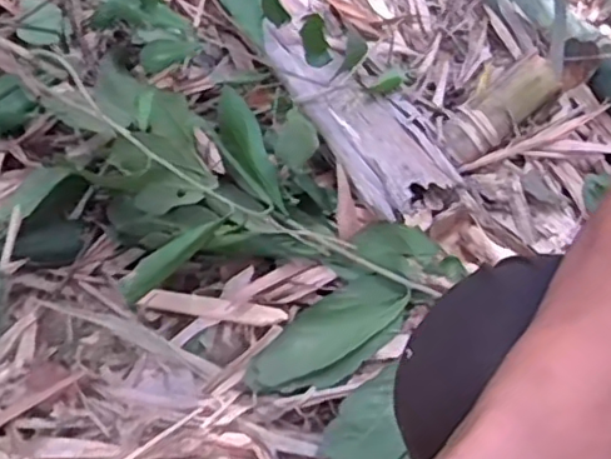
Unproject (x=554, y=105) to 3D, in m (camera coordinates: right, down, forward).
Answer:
(0.314, -0.156, 0.902)

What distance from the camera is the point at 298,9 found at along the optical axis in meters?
1.00

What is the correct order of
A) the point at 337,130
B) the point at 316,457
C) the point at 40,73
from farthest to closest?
the point at 40,73
the point at 337,130
the point at 316,457

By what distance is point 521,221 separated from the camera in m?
0.83

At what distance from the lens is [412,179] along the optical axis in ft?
2.56

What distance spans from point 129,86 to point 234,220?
35.5cm

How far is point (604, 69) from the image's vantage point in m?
0.87

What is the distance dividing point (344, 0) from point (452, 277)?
47.9 centimetres

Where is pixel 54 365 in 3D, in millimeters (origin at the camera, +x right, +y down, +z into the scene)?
(-252, 135, 789)

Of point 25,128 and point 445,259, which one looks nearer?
point 445,259

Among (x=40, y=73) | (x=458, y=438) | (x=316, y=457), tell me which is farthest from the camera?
(x=40, y=73)

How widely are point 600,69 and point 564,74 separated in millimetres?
48

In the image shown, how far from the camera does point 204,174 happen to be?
76.8 cm

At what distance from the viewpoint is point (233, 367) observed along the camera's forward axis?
774 mm

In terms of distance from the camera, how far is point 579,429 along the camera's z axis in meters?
0.26

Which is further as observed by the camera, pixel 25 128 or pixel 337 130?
pixel 25 128

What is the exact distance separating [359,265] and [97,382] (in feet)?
0.94

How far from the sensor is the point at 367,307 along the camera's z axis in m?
0.78

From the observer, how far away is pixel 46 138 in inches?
39.73

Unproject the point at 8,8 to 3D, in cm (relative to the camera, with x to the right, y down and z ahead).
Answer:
(-41.6, -31.2, 104.7)

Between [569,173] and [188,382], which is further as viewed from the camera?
[569,173]

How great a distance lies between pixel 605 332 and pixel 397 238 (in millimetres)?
481

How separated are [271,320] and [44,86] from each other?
42.6cm
